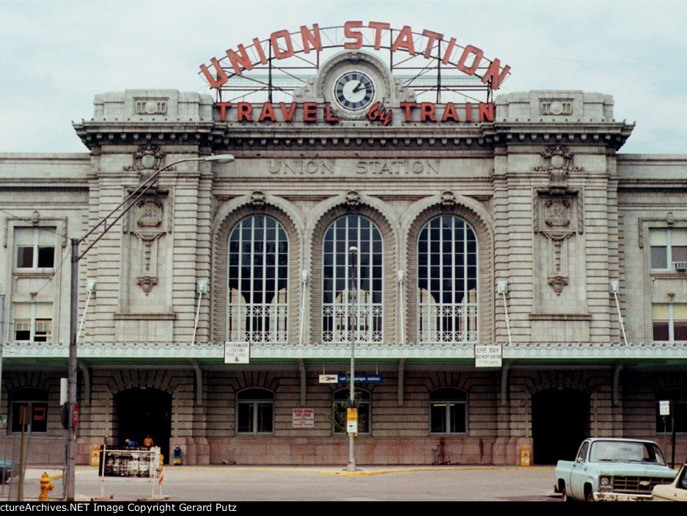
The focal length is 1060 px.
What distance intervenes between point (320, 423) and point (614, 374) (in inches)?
553

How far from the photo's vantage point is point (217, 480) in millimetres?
36035

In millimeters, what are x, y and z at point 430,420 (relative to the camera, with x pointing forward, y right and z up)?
(50968, 4185, -7772)

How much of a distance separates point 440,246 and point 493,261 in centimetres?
282

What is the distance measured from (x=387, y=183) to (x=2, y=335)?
19.3 m

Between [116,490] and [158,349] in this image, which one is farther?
[158,349]

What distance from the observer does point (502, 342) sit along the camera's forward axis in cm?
5010

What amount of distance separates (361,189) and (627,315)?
14.5m

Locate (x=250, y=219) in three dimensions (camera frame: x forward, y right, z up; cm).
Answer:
(5291, -463, 190)

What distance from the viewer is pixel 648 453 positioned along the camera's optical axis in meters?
24.5

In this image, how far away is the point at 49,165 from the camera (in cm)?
5327

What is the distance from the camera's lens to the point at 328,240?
52.9 m

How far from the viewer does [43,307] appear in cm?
5300

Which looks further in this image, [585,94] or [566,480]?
[585,94]

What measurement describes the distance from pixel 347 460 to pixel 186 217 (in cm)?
1374

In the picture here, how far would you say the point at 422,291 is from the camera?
2066 inches

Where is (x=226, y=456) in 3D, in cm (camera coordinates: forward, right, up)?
(5008, -552, -931)

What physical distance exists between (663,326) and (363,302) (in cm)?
1493

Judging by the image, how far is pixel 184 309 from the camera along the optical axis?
164 feet

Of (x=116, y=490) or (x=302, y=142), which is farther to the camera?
(x=302, y=142)

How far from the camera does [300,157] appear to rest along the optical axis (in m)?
52.1
